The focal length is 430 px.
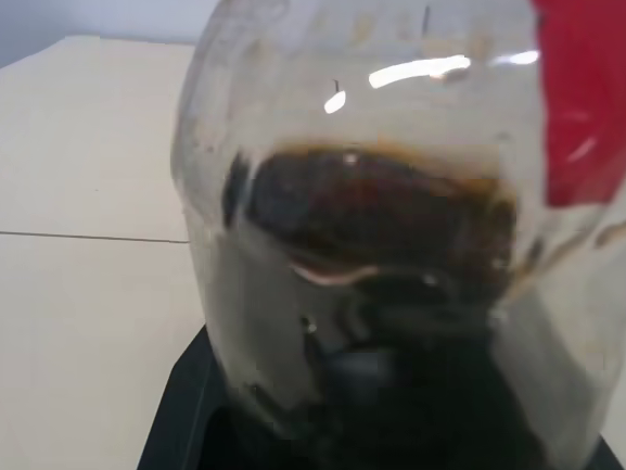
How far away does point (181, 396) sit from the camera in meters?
0.067

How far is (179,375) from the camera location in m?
0.072

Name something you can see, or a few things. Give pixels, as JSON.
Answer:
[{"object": "dark drink", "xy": [374, 215]}]

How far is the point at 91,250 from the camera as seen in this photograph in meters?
0.187

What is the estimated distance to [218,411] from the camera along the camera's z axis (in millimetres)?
64

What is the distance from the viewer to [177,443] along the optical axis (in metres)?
0.058

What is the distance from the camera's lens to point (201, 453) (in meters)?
0.058
